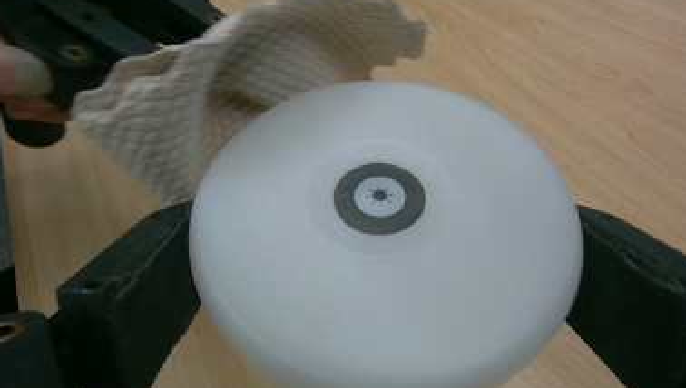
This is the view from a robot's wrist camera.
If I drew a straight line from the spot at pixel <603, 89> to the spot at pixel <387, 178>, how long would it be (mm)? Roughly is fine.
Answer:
286 millimeters
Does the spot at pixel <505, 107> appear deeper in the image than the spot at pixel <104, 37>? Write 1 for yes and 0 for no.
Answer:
1
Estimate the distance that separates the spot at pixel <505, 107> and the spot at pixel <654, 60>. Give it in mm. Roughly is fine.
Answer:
135 millimeters
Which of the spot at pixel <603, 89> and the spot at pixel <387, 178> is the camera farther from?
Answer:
the spot at pixel <603, 89>
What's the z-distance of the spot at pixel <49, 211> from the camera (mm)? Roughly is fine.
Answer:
243 millimeters
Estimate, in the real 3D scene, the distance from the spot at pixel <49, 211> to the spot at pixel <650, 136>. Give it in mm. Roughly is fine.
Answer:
385 millimeters
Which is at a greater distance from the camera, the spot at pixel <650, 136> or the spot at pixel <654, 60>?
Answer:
the spot at pixel <654, 60>
